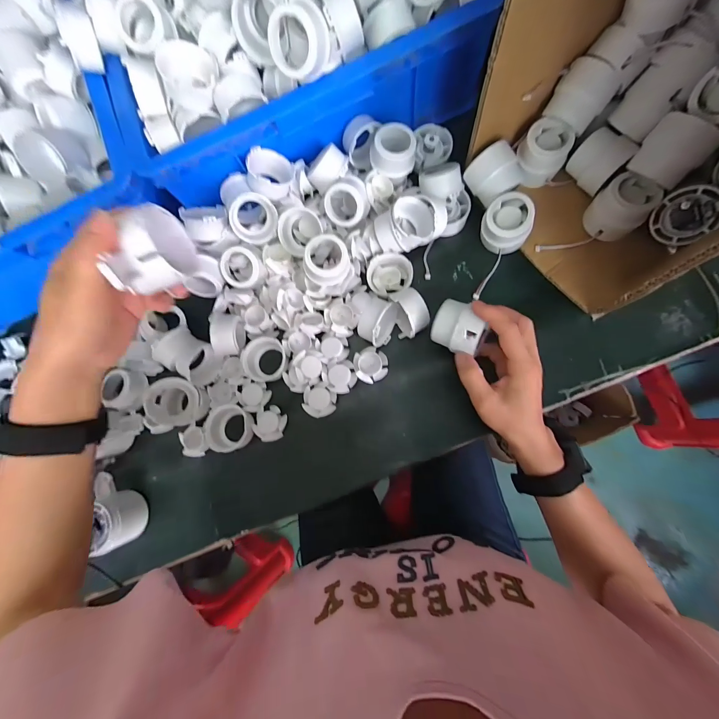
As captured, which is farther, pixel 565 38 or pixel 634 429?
pixel 634 429

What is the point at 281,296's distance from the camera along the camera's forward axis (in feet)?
1.23

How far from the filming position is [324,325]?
38.3cm

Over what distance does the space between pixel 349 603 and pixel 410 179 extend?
0.46 metres

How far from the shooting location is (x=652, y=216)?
32.6cm

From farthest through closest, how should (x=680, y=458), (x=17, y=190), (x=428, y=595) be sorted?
(x=680, y=458), (x=17, y=190), (x=428, y=595)

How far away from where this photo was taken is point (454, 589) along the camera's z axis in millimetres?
240

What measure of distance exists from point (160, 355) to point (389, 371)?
27.6cm

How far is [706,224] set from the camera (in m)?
0.30

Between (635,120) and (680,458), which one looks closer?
(635,120)

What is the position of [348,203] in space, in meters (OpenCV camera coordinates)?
(-0.014, -0.198, 0.395)

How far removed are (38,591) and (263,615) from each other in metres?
0.17

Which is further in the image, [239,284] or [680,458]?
[680,458]

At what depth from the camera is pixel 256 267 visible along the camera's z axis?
0.38 meters

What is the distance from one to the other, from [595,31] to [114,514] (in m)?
0.70

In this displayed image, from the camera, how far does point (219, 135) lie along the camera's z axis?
32.7cm

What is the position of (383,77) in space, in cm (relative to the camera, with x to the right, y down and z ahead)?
(2.6, -29.6, 32.9)

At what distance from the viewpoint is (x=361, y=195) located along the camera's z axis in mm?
366

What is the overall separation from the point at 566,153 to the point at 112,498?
2.111ft

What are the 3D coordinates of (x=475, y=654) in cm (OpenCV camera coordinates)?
(7.2, 18.5, 19.6)

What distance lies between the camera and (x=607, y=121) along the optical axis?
0.34 meters

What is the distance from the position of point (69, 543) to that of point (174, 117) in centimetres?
41.4

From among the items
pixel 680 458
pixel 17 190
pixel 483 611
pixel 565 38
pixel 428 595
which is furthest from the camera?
pixel 680 458
